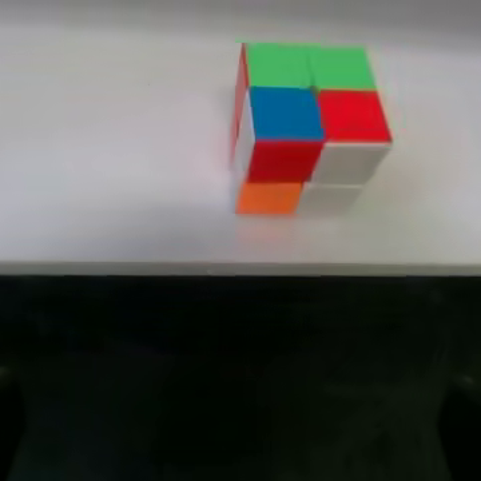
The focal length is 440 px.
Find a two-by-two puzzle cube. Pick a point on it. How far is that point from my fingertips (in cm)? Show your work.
Where the fingertips would meet: at (234, 379), depth: about 9.9 cm
Two-by-two puzzle cube: at (310, 128), depth: about 15.6 cm
Forward = object depth - fingertip depth = 15.6 - 9.9 = 5.7 cm
Right of the fingertips: about 2.7 cm
Down from the fingertips: about -7.2 cm
Distance = sqrt(forward^2 + right^2 + down^2) = sqrt(5.7^2 + 2.7^2 + (-7.2)^2) = 9.6 cm
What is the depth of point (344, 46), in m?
0.26
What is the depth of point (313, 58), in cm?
17.4
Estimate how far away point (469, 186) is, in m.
0.22
